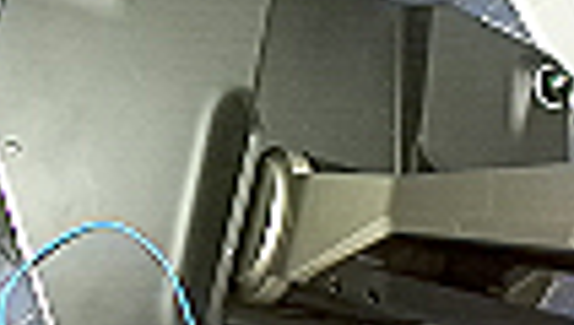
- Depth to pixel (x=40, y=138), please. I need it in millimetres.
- 372 mm from the camera.
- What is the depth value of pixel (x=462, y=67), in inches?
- I'd say 22.3 in.
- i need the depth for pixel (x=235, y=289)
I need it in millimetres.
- Somewhere near 390 mm.
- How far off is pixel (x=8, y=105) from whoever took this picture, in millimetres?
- It's about 371 mm away.
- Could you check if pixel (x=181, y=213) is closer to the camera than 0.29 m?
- No
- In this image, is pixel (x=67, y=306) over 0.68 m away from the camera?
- No
